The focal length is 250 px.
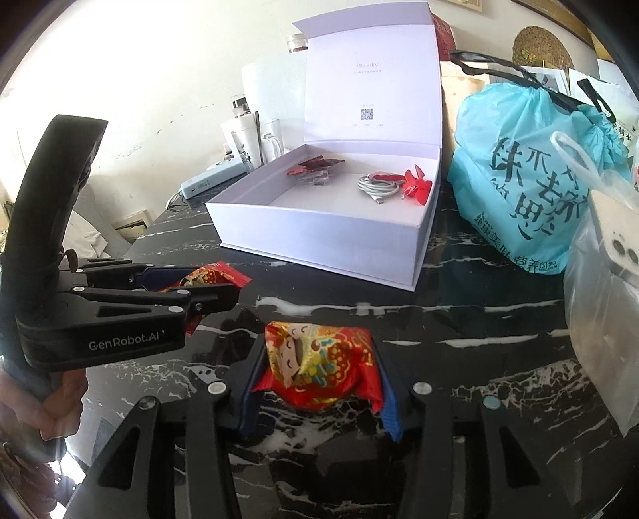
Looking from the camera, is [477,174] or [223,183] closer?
[477,174]

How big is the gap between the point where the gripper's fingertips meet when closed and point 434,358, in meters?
0.078

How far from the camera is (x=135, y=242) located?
37.4 cm

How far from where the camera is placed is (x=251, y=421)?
0.230 ft

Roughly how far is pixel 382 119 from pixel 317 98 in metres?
0.120

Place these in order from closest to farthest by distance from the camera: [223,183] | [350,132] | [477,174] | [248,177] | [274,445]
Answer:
[274,445] → [477,174] → [248,177] → [350,132] → [223,183]

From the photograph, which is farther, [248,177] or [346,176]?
[346,176]

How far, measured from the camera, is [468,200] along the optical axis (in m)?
0.221

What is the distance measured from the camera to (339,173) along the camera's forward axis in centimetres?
37.8

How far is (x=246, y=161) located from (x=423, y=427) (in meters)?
0.434

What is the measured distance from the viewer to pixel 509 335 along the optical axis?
0.444 ft

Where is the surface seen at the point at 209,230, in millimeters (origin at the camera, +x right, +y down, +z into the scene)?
(-155, -65, 324)

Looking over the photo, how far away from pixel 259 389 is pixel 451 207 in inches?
11.48

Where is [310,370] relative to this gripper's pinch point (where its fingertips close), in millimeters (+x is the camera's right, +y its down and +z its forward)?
(-4, 0, -39)

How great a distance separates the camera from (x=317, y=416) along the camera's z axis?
129mm

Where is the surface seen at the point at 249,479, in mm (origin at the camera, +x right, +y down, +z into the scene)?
(-40, 118, 102)

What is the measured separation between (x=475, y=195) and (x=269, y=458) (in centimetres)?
28.2

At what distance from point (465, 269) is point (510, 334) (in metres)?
0.074

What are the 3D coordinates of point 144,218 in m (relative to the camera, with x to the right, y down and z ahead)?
(-0.742, -0.249, 0.843)

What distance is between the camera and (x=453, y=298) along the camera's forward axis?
0.562 feet

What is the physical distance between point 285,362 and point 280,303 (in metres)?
0.109

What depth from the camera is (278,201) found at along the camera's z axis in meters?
0.337

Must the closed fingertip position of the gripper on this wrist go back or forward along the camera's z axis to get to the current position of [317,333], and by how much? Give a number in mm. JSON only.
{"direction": "back", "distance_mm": 27}

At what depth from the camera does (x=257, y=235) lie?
23.7 centimetres

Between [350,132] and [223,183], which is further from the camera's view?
[223,183]

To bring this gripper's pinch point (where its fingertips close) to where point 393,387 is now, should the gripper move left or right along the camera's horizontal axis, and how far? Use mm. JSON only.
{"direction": "right", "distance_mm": 25}

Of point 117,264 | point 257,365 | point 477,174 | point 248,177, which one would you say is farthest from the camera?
point 248,177
